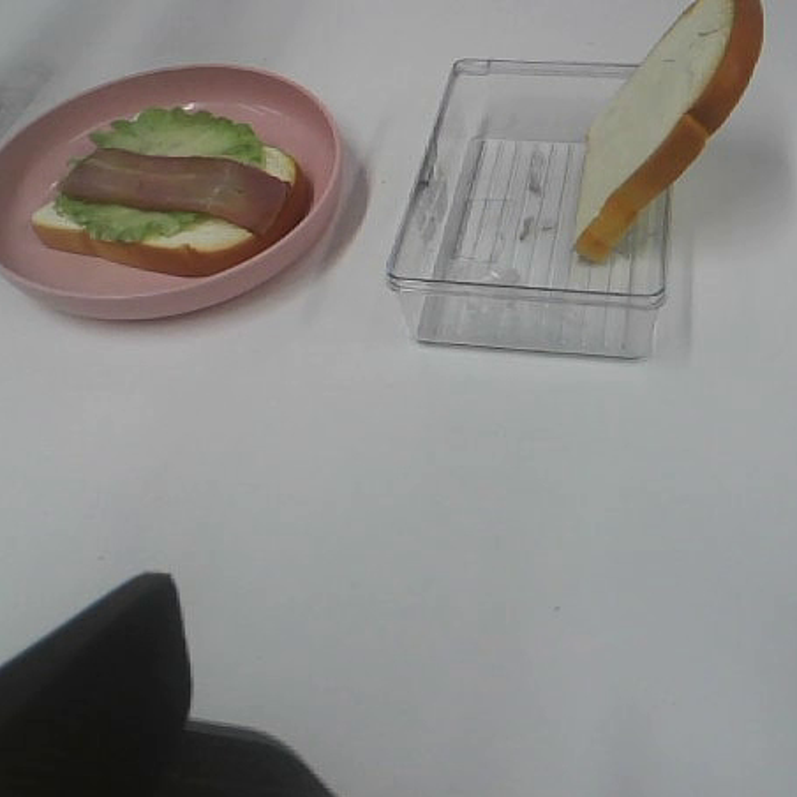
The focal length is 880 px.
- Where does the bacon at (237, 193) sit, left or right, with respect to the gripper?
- left
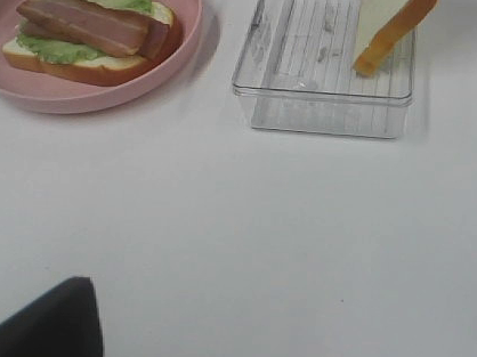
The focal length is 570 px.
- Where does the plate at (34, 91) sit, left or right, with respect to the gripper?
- left
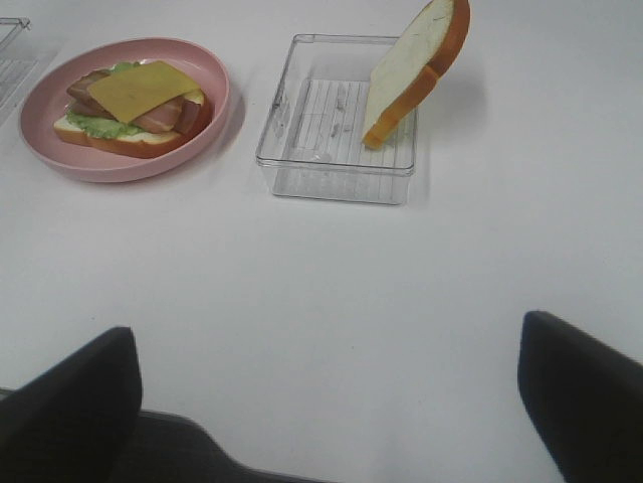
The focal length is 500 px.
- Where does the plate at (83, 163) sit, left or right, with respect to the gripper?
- left
